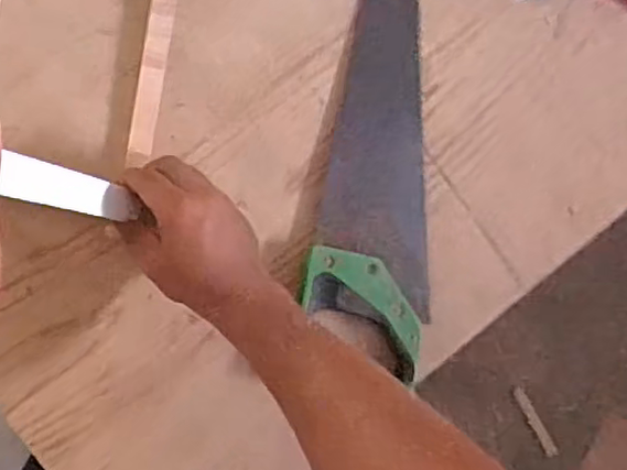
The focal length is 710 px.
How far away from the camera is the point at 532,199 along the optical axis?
69.3cm

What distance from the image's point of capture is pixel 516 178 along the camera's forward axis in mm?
687

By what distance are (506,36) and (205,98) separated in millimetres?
288

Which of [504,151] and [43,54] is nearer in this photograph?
[43,54]

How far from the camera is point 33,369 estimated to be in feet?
1.841

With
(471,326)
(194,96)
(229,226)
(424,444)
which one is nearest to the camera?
(424,444)

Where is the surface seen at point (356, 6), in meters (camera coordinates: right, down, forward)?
(0.036, -0.205, 0.644)

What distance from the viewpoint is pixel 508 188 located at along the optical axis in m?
0.683

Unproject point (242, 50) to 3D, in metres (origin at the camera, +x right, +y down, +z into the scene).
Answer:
(-0.062, -0.161, 0.610)

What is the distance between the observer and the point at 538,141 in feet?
2.296

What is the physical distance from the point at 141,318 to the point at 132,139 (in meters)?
0.151

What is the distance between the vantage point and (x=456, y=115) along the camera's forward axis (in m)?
0.673

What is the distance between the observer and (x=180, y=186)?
1.691 ft

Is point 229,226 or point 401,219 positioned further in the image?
point 401,219

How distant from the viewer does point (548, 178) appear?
0.699 meters

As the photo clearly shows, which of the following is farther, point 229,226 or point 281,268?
point 281,268

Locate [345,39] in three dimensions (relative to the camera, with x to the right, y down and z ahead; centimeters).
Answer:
(2.6, -17.5, 63.9)

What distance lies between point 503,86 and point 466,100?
0.135ft

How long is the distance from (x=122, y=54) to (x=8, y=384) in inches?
11.51

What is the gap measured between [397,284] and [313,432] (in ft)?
0.682

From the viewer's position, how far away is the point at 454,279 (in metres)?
0.675

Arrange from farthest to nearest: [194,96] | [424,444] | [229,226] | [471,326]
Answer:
[471,326], [194,96], [229,226], [424,444]

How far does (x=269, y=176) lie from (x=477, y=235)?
0.199m
